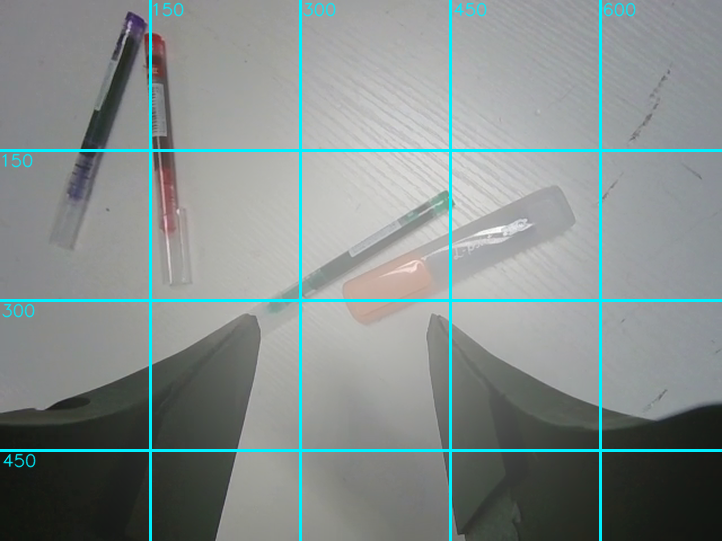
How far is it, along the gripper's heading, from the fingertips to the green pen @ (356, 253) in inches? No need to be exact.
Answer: 3in
